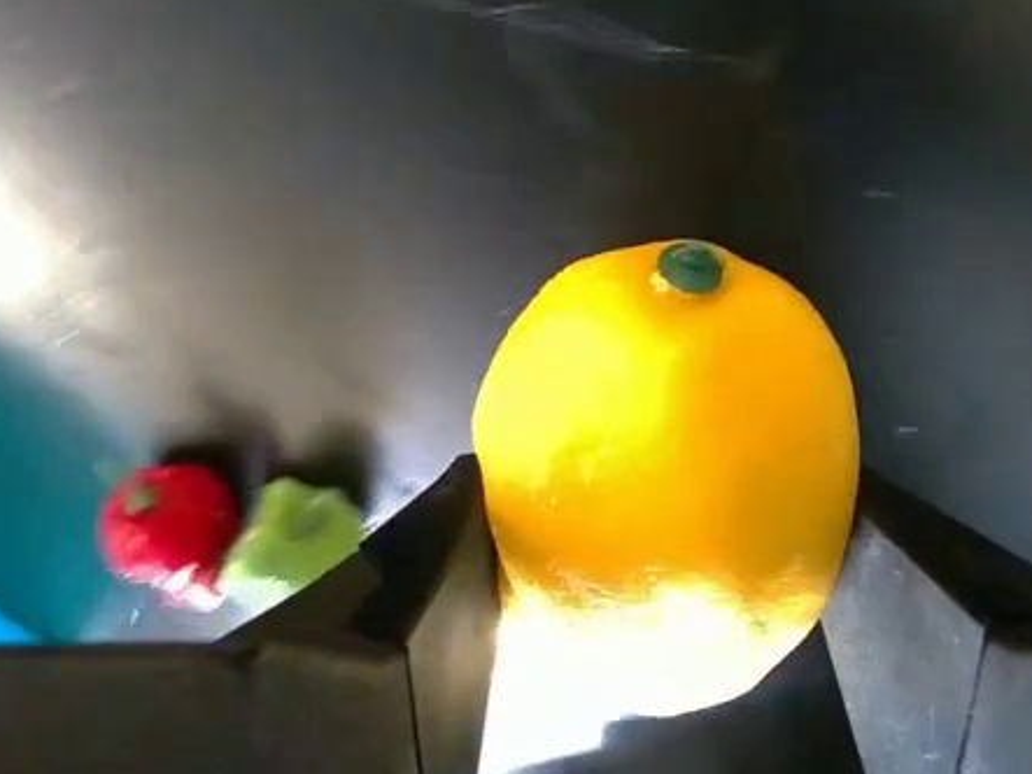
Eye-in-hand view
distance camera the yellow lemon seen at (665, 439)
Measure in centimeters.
7.7 cm

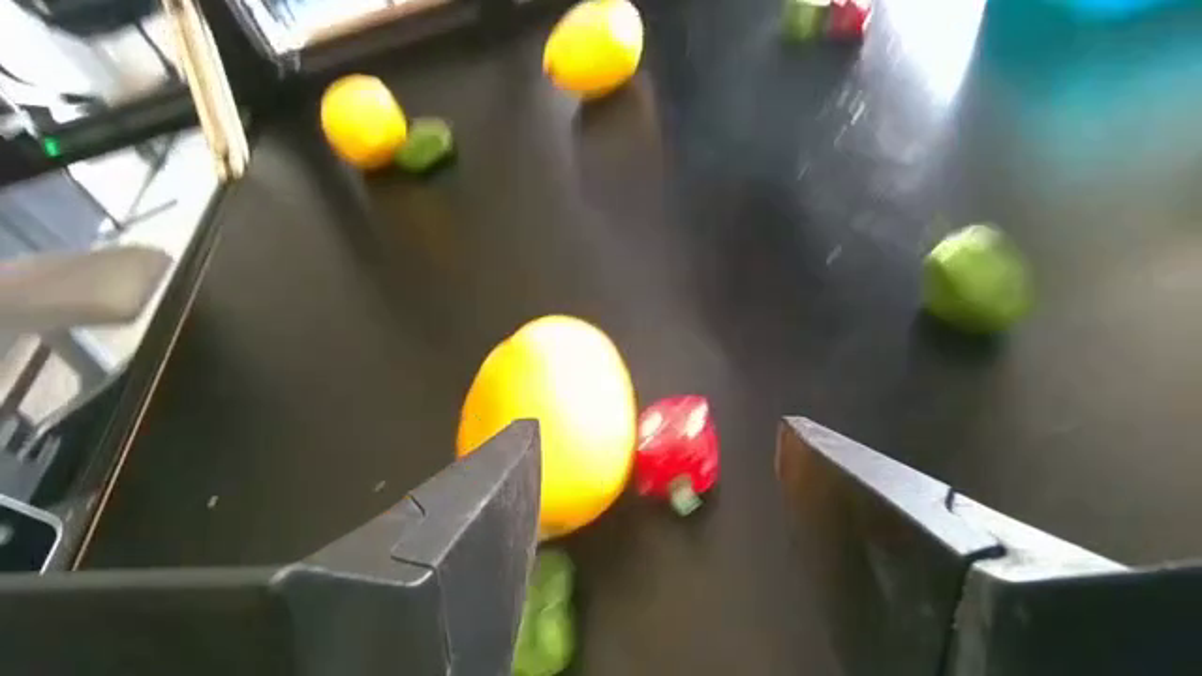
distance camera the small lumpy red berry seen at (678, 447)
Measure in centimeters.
20.1 cm

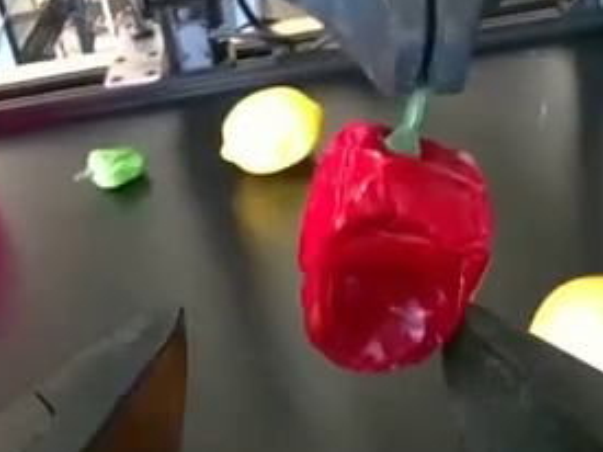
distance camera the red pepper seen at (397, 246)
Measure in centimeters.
9.5 cm

